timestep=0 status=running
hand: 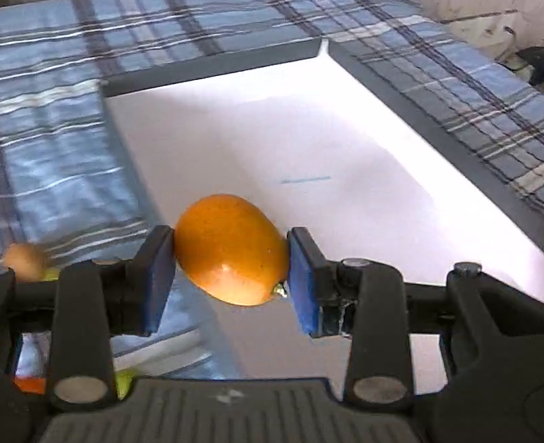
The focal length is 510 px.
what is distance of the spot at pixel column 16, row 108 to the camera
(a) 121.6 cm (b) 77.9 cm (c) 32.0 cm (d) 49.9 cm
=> c
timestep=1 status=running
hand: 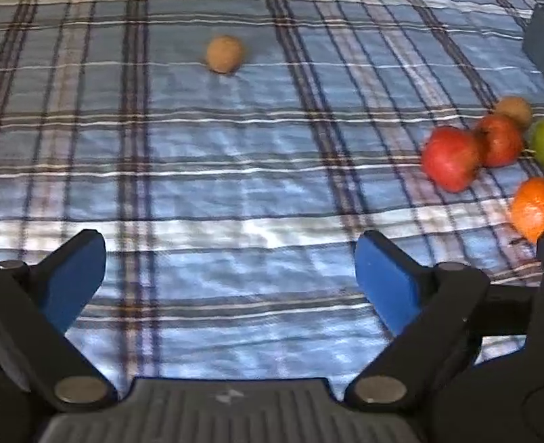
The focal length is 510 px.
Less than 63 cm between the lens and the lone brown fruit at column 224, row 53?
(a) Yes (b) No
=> a
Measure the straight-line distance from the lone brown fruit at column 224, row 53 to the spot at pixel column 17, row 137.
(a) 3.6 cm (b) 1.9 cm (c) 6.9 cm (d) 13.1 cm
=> d
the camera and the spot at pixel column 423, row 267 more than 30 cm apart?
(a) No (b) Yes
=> a
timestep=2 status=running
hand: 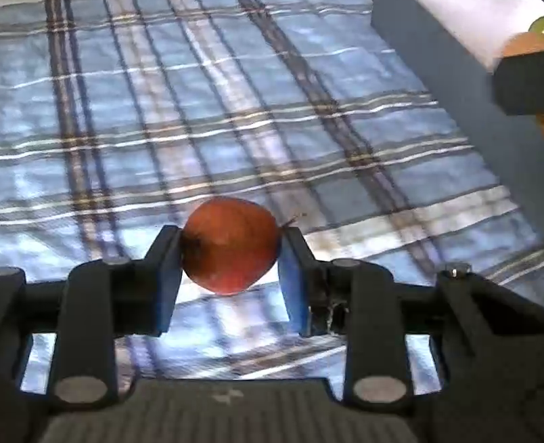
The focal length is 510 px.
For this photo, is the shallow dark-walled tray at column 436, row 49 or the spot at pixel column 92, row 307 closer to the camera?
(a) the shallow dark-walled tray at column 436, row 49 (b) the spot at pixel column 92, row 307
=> b
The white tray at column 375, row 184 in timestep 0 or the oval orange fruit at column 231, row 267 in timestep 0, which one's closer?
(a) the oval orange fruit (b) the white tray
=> a
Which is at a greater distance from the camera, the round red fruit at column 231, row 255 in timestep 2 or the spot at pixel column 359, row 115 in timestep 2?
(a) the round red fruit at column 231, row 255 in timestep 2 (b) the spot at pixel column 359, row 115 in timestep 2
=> b
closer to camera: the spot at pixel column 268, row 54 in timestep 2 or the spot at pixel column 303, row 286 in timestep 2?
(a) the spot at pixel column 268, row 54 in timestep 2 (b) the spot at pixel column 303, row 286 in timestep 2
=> b
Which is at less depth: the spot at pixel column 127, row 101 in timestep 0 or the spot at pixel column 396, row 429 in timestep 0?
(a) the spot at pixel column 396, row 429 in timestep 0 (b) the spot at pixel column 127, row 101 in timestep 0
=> a
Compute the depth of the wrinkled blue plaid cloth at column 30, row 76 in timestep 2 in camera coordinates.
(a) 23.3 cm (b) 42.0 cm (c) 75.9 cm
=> a
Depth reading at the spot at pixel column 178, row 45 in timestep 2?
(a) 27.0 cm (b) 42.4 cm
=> a
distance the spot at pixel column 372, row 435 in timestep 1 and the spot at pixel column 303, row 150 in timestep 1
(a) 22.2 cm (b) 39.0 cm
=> a
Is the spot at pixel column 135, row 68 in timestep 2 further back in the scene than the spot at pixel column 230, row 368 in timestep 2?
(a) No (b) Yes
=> b
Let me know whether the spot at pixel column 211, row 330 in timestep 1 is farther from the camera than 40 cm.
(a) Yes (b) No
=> b
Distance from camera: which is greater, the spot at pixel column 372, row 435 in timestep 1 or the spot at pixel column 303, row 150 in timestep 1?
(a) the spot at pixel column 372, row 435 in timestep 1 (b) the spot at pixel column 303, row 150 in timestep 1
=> b
